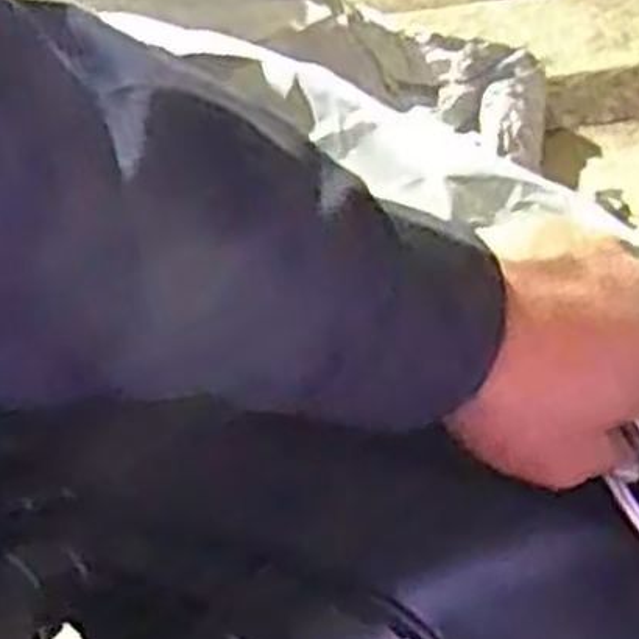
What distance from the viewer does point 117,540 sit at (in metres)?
0.583

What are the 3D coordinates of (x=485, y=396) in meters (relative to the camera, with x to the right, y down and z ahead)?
(0.059, 0.027, 0.403)

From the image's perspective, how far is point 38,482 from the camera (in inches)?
24.23

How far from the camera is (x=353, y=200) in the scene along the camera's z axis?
1.257ft

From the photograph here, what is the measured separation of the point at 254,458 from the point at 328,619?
0.086m

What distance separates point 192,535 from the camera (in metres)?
0.580

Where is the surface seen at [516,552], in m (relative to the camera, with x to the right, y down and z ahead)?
(0.097, 0.114, 0.562)

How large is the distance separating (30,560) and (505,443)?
279 millimetres

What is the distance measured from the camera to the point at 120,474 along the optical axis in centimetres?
59.6

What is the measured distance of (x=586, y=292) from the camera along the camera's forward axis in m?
0.415

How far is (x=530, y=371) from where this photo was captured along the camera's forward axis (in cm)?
40.6

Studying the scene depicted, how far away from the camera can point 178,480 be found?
0.588 m

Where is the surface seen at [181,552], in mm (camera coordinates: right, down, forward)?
(-67, 114, 579)

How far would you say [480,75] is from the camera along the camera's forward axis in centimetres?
120.3
